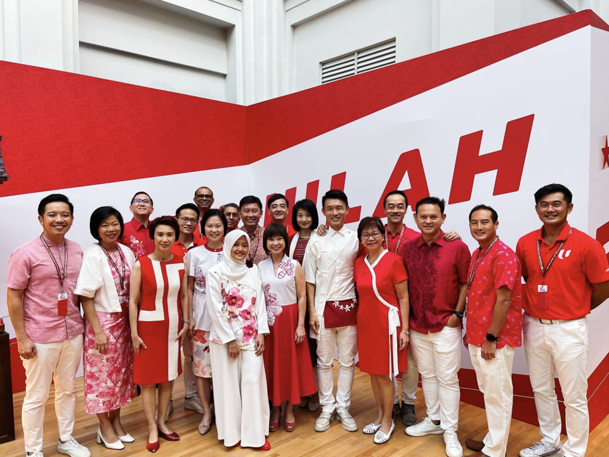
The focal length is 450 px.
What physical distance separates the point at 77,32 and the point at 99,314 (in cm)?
385

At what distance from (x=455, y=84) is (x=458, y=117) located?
0.85ft

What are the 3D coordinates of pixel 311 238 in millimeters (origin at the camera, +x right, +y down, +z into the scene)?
(49, 65, 2959)

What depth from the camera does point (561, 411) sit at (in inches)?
113

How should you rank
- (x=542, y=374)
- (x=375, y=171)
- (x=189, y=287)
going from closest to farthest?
(x=542, y=374), (x=189, y=287), (x=375, y=171)

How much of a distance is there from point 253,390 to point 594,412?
7.36 feet

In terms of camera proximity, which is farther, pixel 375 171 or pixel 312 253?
pixel 375 171

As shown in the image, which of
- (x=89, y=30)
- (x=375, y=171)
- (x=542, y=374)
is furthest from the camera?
(x=89, y=30)

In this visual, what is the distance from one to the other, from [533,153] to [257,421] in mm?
2491

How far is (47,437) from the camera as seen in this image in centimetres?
294

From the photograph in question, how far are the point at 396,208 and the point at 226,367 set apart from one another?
4.79 feet

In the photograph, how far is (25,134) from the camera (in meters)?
3.73

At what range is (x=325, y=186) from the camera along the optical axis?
4.45 meters

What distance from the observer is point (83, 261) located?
2.58 metres

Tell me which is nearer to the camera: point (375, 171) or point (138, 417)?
point (138, 417)

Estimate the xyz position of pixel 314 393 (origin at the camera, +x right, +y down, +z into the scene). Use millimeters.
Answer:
(75, 1178, 3185)

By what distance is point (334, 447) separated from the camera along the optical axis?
9.01 ft

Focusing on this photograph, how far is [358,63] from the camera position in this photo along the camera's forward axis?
5.87 metres

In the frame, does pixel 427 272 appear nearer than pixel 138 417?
Yes

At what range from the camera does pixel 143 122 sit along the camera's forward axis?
4479 mm

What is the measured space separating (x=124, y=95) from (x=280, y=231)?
2.59 metres

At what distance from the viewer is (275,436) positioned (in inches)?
114

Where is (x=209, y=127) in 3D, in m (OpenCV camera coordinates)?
(-1.06, -1.14, 5.02)
